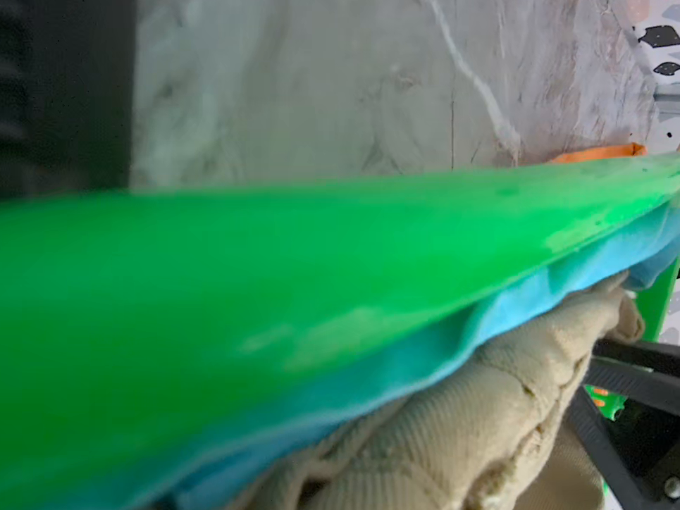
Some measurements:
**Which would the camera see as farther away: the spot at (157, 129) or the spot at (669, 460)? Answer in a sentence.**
The spot at (669, 460) is more distant.

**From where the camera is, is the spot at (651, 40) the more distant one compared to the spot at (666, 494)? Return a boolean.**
true

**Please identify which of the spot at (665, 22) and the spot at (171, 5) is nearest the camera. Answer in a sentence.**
The spot at (171, 5) is the nearer one.

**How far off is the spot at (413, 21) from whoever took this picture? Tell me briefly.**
Somewhere near 7.3 in.

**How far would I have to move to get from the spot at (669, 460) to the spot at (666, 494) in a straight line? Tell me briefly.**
Estimated: 0.5 in.

